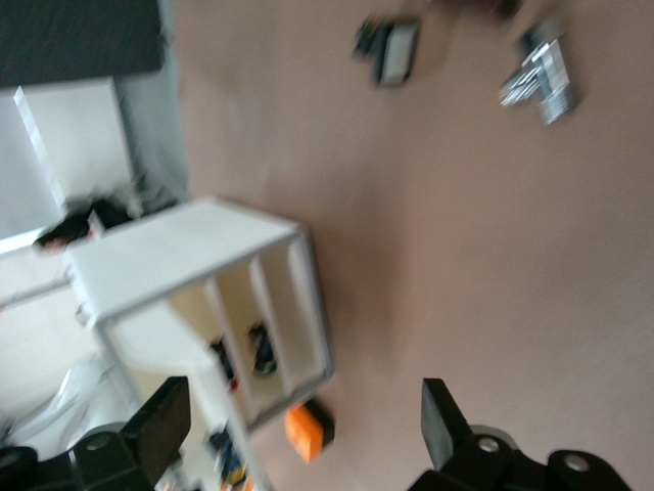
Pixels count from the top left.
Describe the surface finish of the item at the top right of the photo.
It is shiny and silvery, with bright reflective highlights.

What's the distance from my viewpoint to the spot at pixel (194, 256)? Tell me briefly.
53.9 cm, roughly.

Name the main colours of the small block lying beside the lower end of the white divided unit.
It is orange and black.

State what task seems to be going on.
Possibly picking up or sorting small items.

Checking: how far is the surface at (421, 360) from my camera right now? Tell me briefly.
About 48.3 cm from the camera.

